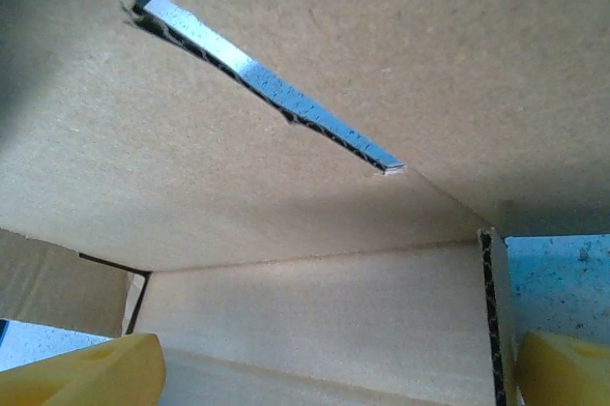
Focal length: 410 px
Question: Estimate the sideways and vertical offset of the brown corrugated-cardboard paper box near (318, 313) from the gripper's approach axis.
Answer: left by 0.8 cm; down by 5.2 cm

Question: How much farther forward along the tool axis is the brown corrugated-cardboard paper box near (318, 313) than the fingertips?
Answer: 7.3 cm

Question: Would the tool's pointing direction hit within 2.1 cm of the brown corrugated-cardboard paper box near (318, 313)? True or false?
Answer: false

